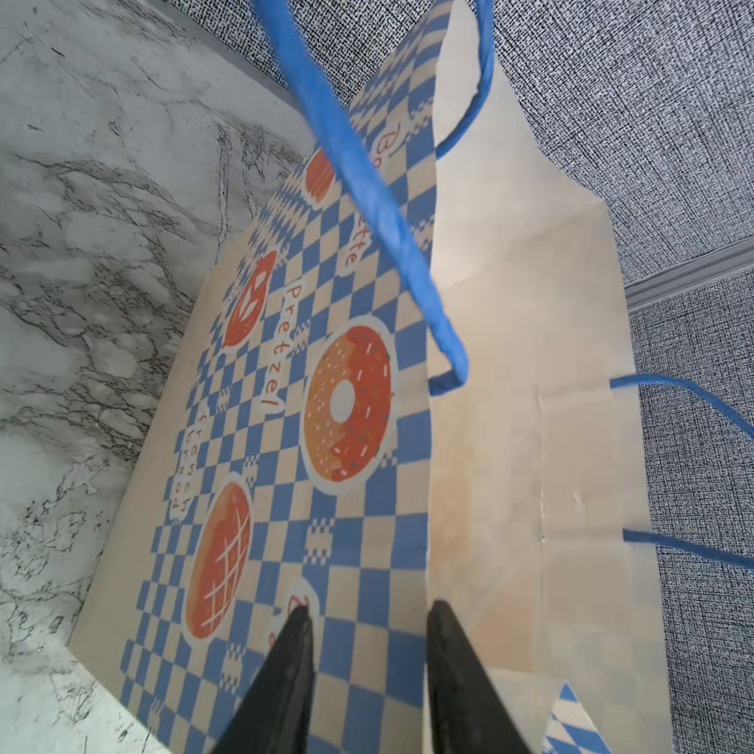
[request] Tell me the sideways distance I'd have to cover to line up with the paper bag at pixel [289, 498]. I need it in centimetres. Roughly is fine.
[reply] 2 centimetres left, roughly.
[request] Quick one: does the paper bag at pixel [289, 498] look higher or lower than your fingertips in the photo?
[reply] The paper bag at pixel [289, 498] is higher in the photo.
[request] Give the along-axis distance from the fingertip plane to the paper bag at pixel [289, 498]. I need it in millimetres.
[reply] Close to 39 millimetres.
